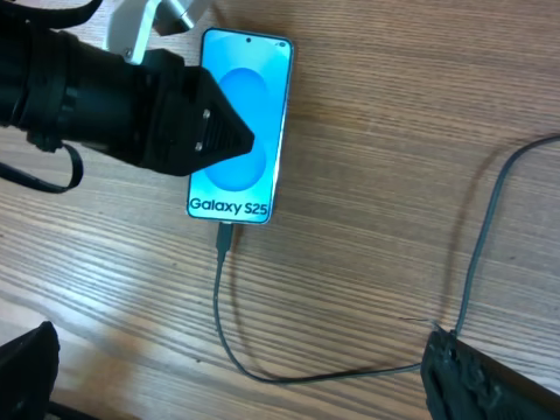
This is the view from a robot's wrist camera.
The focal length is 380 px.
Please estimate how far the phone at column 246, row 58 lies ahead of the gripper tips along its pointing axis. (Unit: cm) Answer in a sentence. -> The approach-axis offset between the TCP and the phone at column 246, row 58 is 23.2 centimeters.
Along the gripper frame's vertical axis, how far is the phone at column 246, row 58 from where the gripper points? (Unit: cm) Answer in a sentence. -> In the gripper's frame, the vertical correction needed to align with the phone at column 246, row 58 is 5.6 centimeters up.
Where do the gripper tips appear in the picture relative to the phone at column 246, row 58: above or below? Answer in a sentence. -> The gripper tips appear below the phone at column 246, row 58 in the picture.
